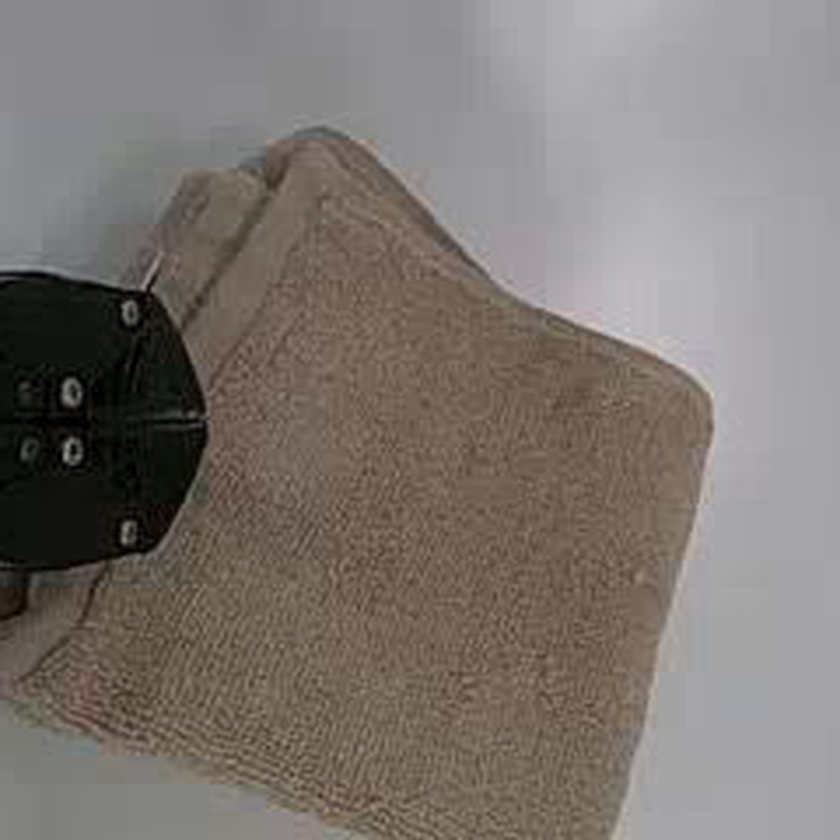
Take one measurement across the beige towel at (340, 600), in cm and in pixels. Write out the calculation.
True size ≈ 17.4 cm
Edge pixels: (231, 782), (520, 302)
Size in pixels = √((520 - 231)² + (782 - 302)²) = 560 px
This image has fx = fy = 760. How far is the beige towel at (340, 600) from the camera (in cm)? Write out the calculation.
Distance = focal length × true size / size in pixels = 760 × 17.4 / 560 = 23.6 cm
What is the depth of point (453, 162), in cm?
32.5
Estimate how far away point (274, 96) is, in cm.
29.1
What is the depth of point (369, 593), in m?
0.223
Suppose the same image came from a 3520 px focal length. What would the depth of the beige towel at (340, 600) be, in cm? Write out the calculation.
Distance = focal length × true size / size in pixels = 3520 × 17.4 / 560 = 109.4 cm
